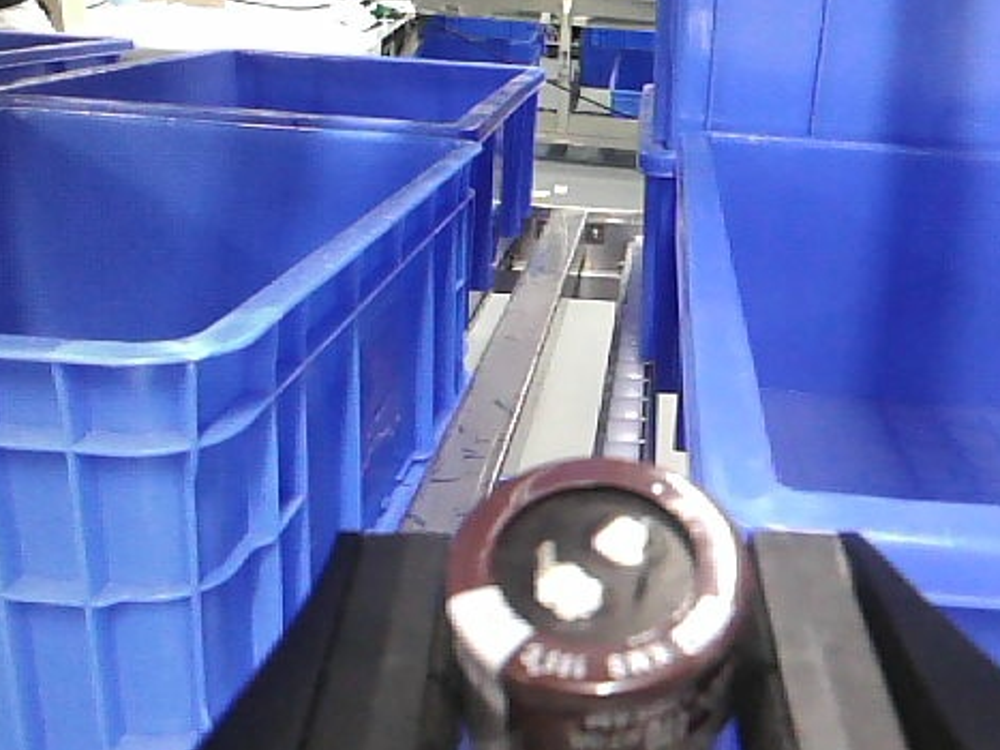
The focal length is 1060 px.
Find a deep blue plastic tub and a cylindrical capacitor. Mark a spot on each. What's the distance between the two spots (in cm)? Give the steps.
Deep blue plastic tub: at (947, 22), depth ≈ 61.9 cm
Cylindrical capacitor: at (594, 568), depth ≈ 9.8 cm
Difference across the image ≈ 28.2 cm
Depth difference = 61.9 - 9.8 = 52.1 cm
Straight-line distance = √(difference across the image² + depth difference²) = √(28.2² + 52.1²) = 59.2 cm
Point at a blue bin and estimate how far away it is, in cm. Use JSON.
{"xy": [172, 425], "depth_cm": 28.4}
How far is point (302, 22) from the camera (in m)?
1.884
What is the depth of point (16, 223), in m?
0.668
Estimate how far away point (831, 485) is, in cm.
57.4
